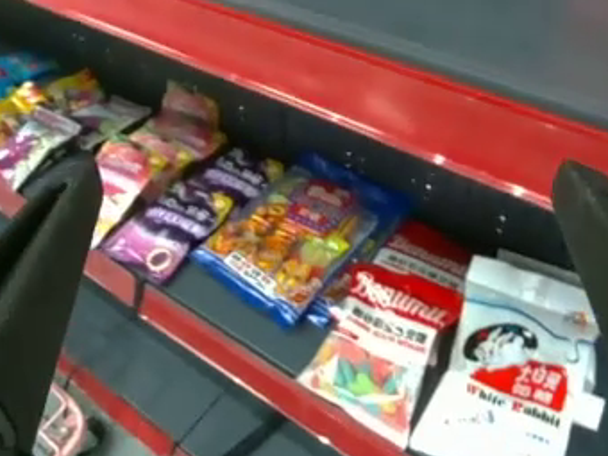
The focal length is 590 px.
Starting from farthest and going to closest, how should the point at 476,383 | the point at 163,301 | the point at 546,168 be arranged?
the point at 163,301
the point at 476,383
the point at 546,168

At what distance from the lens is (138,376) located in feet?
3.67

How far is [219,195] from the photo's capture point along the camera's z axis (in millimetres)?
816

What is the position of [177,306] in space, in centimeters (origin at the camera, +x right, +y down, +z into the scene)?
(-15.4, 9.6, 71.6)

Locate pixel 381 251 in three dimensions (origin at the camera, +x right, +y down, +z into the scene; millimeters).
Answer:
(97, 29, 745)

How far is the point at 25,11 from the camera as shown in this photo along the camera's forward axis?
1.09m

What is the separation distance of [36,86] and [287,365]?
2.357ft

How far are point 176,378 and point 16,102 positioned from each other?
575mm

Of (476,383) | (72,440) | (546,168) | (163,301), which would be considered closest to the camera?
(546,168)

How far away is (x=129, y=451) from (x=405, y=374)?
72.4 centimetres

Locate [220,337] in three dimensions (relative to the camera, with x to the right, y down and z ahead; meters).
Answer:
(-0.097, 0.127, 0.688)

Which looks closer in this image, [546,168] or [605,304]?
[605,304]

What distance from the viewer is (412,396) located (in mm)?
600

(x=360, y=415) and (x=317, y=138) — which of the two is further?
(x=317, y=138)

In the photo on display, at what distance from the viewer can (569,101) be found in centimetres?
26.7

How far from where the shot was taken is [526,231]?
2.357 ft

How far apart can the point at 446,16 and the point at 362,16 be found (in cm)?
4.8

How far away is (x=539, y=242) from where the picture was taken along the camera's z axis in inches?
28.22

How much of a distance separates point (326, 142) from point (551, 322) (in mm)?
367

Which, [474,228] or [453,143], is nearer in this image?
[453,143]

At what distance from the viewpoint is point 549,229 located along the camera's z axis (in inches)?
27.59

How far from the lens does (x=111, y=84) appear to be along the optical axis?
106.7 centimetres

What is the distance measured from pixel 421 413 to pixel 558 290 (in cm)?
20.0
